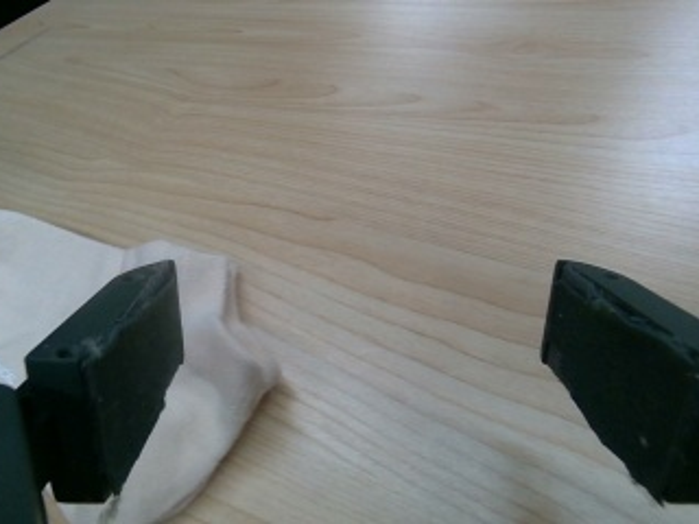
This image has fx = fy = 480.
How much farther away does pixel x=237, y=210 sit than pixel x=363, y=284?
40 mm

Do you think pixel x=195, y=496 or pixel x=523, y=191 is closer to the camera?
pixel x=195, y=496

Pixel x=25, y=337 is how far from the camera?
171 mm

